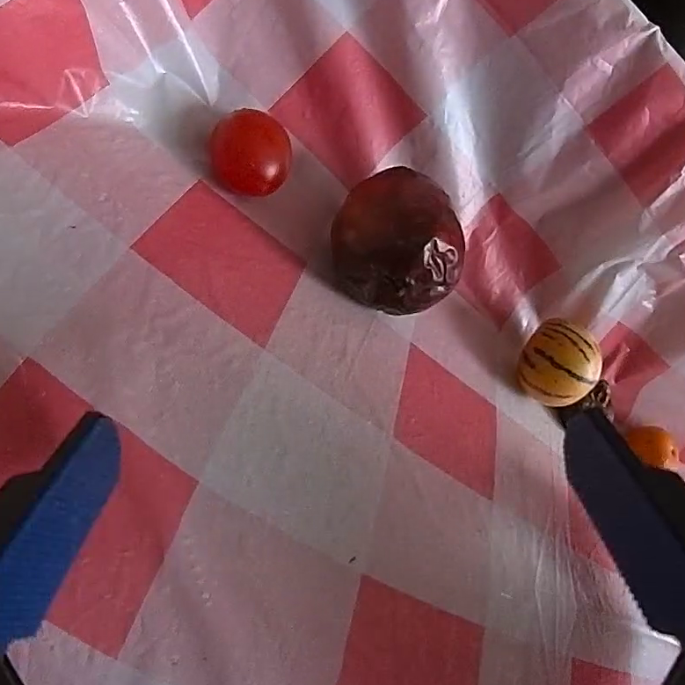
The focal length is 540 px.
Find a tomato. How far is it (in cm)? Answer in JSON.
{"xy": [249, 152], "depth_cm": 20.8}
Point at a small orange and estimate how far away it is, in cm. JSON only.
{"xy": [651, 446], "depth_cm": 27.3}
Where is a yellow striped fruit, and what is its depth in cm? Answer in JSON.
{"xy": [560, 362], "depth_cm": 24.6}
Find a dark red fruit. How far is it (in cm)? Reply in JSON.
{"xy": [397, 240], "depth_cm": 20.0}
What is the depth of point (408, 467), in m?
0.184
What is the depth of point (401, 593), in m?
0.145
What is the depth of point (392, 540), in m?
0.157
